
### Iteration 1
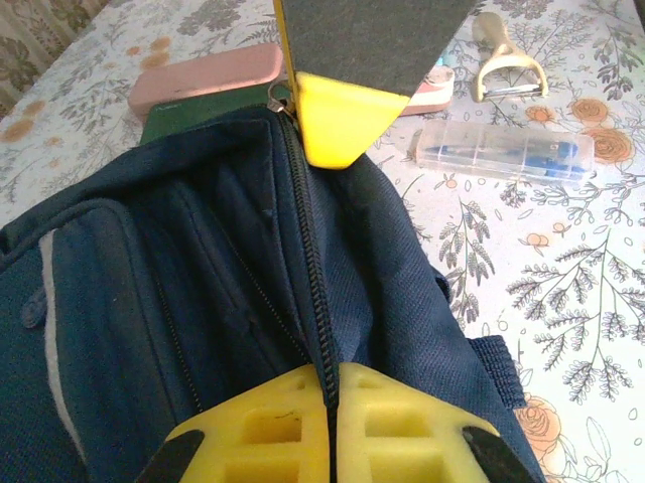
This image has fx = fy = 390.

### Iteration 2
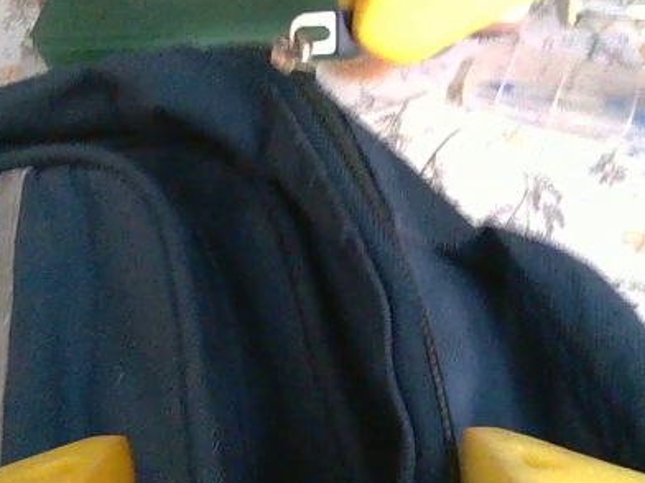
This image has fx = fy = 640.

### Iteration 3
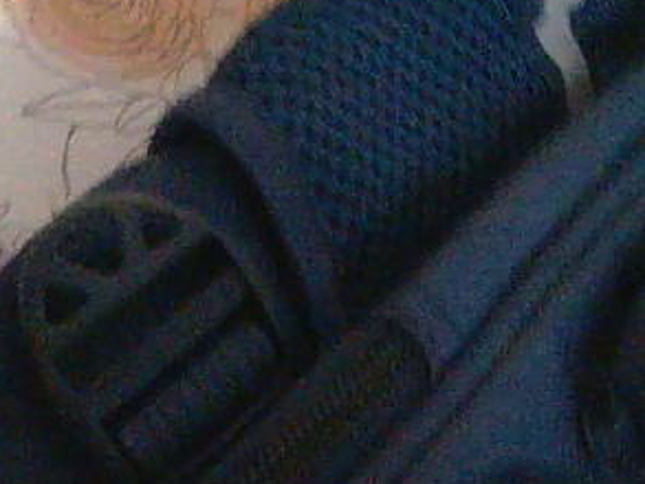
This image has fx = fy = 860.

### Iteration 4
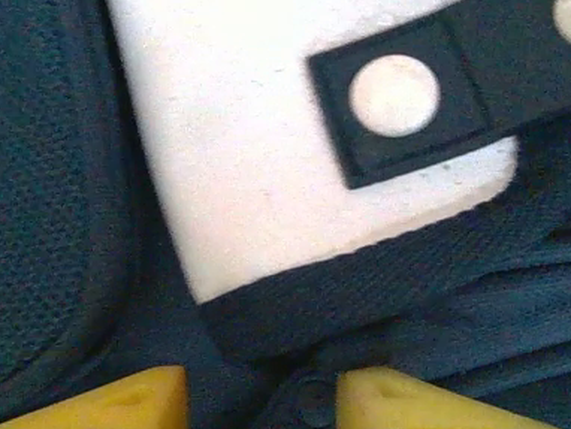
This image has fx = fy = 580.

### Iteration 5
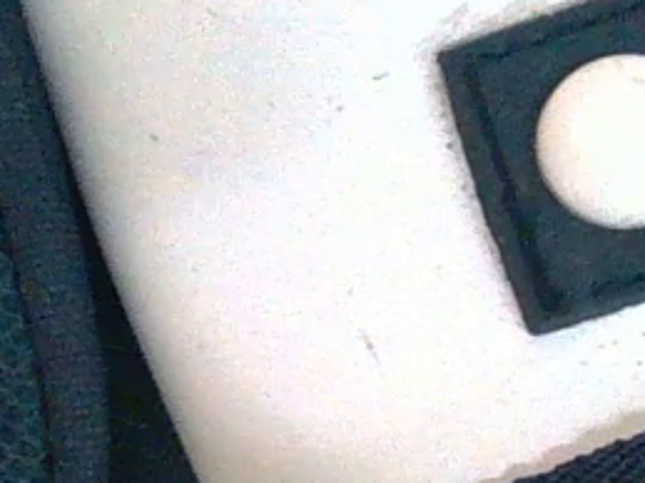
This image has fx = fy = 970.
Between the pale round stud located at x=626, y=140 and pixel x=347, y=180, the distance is 1 in.
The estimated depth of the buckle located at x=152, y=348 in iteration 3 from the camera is 4 in.
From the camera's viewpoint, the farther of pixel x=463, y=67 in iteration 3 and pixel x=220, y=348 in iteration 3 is pixel x=463, y=67 in iteration 3.
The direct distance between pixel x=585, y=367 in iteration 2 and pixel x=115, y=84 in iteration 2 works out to 5 in.
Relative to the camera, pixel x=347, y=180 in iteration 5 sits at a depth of 3 in.
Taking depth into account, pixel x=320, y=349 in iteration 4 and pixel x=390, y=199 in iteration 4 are 1 in apart.
